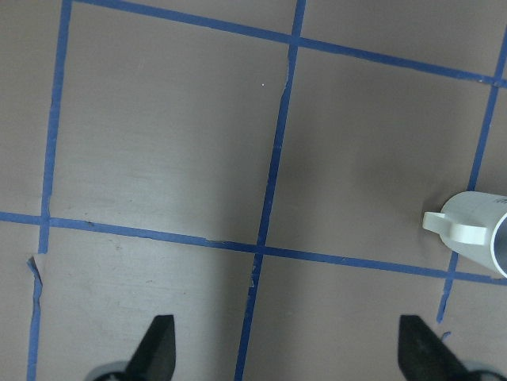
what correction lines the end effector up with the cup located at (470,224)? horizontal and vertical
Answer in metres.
0.21 m right / 0.00 m up

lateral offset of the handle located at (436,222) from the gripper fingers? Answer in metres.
0.18 m right

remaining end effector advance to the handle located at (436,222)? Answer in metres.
0.24 m

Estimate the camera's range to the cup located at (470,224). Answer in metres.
0.37 m

